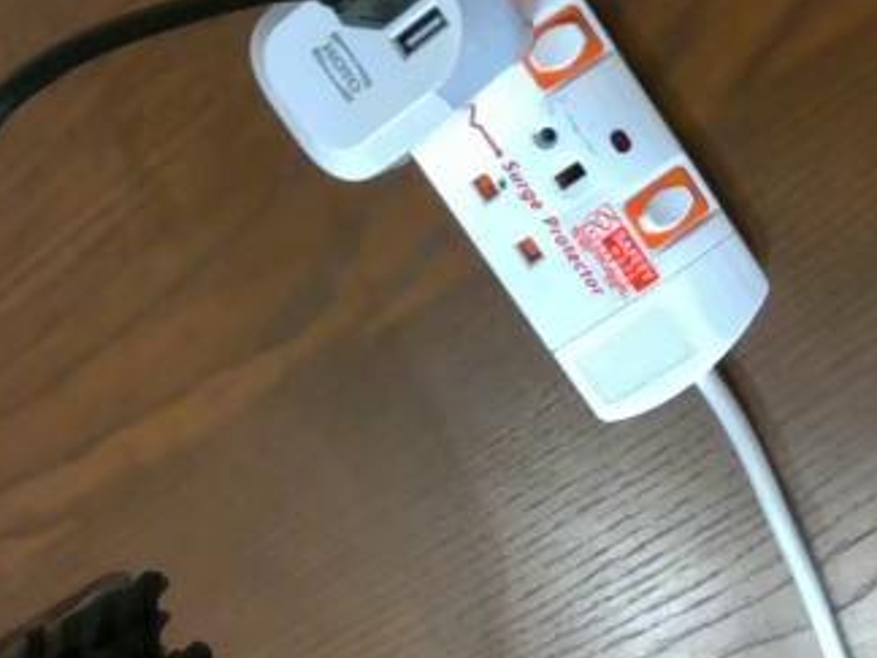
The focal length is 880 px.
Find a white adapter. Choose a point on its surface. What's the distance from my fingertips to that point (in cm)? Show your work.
Where the fingertips would meet: at (566, 625), depth ≈ 9.5 cm
White adapter: at (507, 23), depth ≈ 21.4 cm
Ahead = object depth - fingertip depth = 21.4 - 9.5 = 11.9 cm
Right of the fingertips ≈ -1.5 cm
Down from the fingertips ≈ -10.3 cm
Distance = √(ahead² + right² + down²) = √(11.9² + (-1.5)² + (-10.3)²) = 15.8 cm
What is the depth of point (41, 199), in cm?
29.8
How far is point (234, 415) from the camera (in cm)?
30.8
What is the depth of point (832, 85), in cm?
25.9
